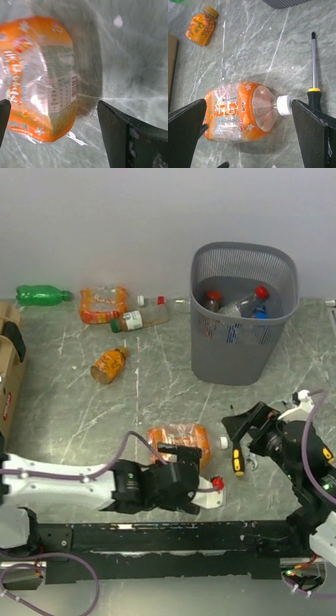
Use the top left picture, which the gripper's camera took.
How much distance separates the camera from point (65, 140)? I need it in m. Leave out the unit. 0.254
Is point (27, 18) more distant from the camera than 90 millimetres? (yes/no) yes
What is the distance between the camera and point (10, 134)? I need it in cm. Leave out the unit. 34.3
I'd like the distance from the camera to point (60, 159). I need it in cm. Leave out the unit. 27.3
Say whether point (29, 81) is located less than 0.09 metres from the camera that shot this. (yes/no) no
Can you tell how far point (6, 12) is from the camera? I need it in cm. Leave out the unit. 23.8
